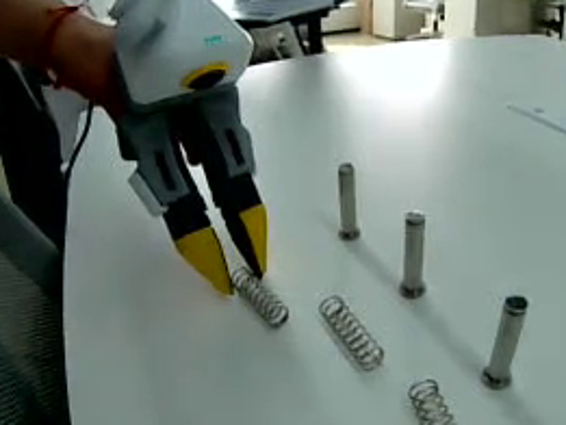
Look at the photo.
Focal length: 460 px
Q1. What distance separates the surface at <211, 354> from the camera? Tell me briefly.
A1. Estimated at 26.1 centimeters.

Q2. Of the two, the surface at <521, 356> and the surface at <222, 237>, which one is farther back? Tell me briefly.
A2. That would be the surface at <222, 237>.

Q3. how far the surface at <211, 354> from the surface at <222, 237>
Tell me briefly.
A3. roughly 12.2 centimeters

